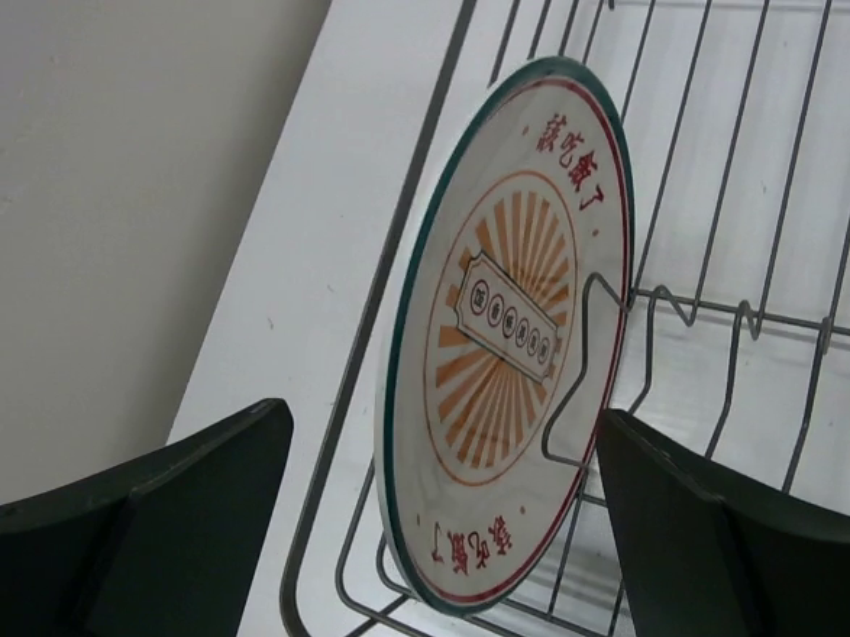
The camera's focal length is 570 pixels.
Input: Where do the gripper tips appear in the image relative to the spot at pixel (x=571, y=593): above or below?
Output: above
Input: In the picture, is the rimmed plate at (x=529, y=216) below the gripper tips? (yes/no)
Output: no
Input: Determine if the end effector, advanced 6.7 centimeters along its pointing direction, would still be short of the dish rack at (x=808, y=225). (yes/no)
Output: yes
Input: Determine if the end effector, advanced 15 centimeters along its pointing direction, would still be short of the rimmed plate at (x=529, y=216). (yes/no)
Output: no
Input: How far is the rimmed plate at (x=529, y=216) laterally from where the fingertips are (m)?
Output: 0.031 meters to the right
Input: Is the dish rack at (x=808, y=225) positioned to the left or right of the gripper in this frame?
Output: right
